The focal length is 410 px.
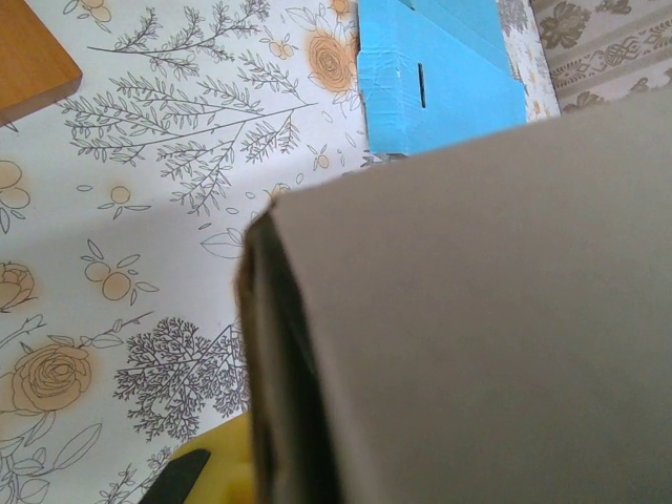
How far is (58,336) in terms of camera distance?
6.55 inches

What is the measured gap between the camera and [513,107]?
1.558 feet

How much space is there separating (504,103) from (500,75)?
1.33 inches

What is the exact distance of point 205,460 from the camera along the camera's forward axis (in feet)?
0.20

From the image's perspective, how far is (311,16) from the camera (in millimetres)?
289

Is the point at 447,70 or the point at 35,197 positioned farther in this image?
the point at 447,70

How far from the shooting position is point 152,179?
0.20 m

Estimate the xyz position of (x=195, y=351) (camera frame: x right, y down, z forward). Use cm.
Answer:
(-7.2, 4.9, 20.4)

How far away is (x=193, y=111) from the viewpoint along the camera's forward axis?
22.0cm

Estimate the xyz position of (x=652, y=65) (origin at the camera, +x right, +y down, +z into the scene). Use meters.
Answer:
(0.449, -0.268, 0.581)

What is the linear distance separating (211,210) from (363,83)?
167 millimetres

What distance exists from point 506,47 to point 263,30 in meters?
0.39

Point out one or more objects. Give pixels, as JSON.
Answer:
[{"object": "grey card", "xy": [473, 315]}]

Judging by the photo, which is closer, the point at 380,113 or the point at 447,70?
the point at 380,113

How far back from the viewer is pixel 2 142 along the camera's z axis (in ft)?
0.53

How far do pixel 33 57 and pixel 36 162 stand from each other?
0.04 metres

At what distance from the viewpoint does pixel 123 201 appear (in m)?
0.19

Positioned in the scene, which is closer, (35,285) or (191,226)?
(35,285)
